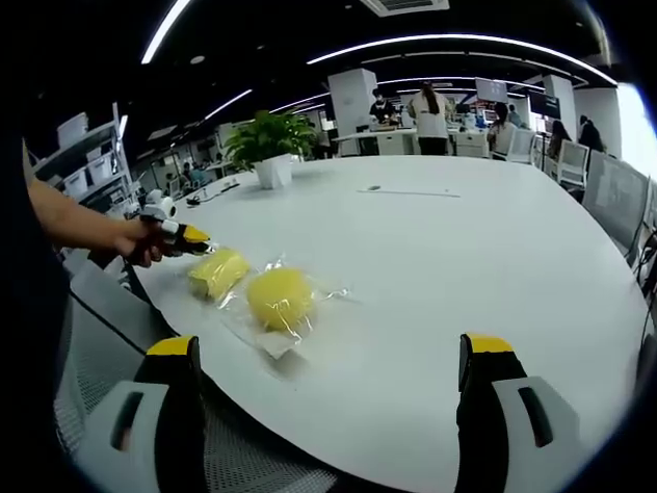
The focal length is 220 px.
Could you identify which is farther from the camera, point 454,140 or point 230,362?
point 454,140

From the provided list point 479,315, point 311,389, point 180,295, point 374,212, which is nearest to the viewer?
point 311,389

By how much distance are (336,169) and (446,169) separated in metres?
0.50

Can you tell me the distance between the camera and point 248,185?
1.11 metres

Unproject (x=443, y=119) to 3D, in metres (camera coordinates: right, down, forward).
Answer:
(1.288, -1.425, 1.904)

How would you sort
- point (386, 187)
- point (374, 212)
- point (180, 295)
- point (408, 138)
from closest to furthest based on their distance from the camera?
point (180, 295) < point (374, 212) < point (386, 187) < point (408, 138)

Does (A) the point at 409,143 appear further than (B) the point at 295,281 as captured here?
Yes

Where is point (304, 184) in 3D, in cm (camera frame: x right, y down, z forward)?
(-9.5, -24.1, 82.8)

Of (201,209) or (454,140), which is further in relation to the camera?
(454,140)

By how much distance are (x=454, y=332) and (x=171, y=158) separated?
715.1 cm

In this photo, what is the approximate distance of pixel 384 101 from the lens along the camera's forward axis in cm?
338.1

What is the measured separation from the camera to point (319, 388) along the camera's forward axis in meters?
0.17

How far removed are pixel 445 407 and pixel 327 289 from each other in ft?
0.67

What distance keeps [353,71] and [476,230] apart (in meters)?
5.49

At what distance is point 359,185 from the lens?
676mm

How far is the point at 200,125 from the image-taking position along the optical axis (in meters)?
4.88

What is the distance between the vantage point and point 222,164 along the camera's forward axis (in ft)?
15.31

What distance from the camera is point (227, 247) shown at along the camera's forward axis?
1.556 ft

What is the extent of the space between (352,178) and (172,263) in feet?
2.14

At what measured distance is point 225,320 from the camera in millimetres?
267

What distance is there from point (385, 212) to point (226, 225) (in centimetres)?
45.8

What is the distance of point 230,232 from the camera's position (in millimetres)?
553

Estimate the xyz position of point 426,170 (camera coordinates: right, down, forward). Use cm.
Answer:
(36.5, -28.4, 72.2)
